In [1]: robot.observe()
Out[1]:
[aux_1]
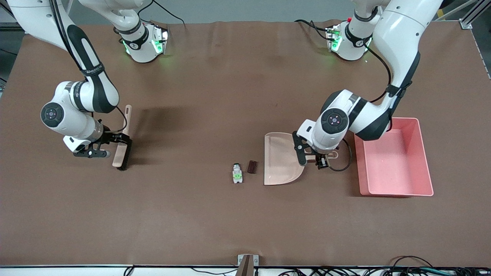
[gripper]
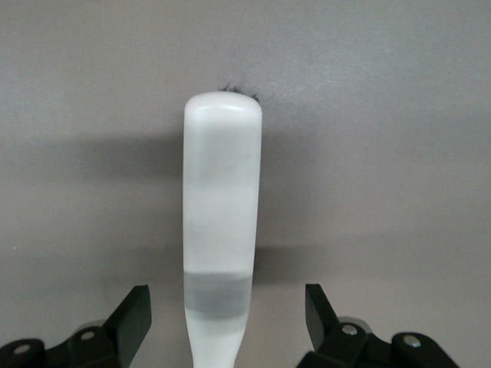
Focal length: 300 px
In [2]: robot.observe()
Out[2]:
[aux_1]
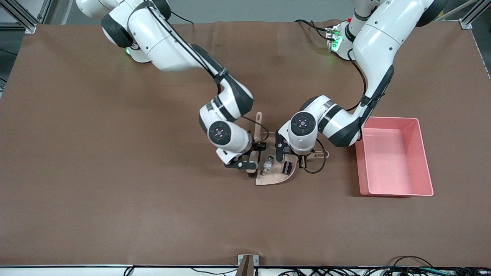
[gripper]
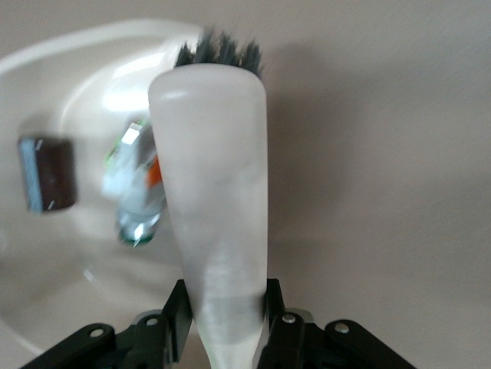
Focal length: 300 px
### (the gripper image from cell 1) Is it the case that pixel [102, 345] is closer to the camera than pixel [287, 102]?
yes

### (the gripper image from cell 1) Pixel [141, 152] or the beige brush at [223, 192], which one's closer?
the beige brush at [223, 192]

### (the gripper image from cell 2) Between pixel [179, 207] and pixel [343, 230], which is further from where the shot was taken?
pixel [343, 230]

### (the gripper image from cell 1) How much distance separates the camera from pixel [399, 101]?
176 millimeters

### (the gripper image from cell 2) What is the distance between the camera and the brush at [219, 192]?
117 millimeters

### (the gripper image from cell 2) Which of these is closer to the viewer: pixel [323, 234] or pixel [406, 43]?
pixel [406, 43]

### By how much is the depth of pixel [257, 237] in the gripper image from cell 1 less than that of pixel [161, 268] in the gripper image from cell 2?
40 millimeters

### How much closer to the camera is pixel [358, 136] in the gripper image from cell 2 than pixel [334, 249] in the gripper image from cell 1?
35 millimeters

